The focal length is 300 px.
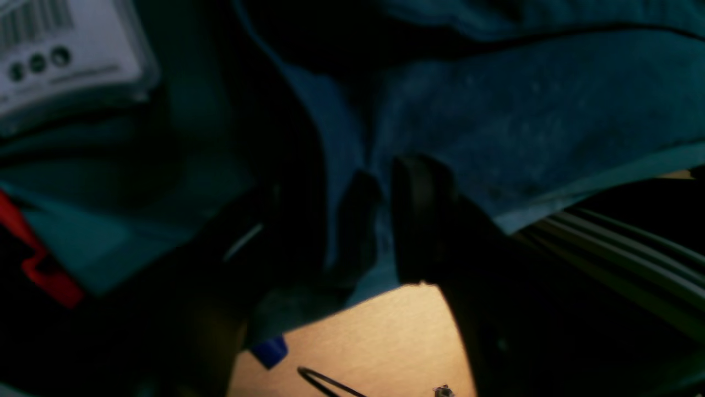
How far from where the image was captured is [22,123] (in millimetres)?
78

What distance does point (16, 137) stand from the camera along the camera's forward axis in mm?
77
